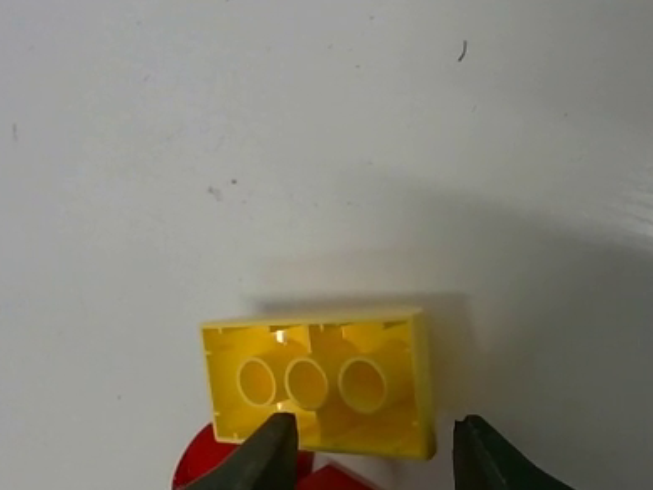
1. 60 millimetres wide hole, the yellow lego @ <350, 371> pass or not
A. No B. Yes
B
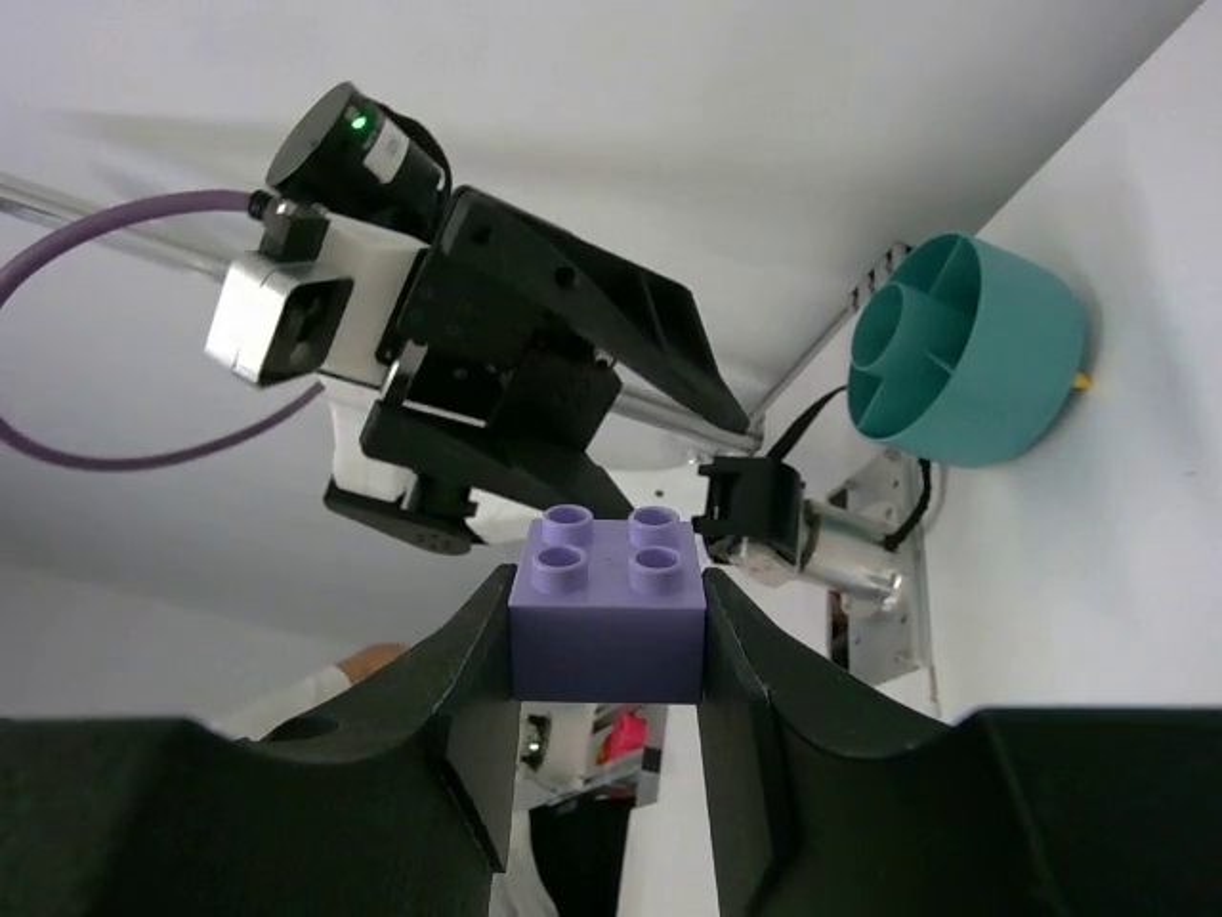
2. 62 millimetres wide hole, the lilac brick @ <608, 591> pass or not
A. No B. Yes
B
